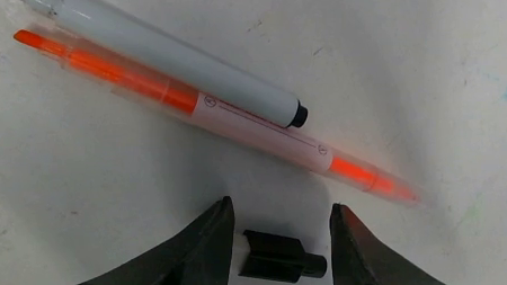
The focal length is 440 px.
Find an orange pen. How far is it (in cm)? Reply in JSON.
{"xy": [199, 109], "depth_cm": 12.4}
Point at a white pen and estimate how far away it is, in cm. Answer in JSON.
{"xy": [77, 11], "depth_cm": 11.0}
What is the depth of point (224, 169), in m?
0.14
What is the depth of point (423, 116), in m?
0.16
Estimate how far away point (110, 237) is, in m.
0.14
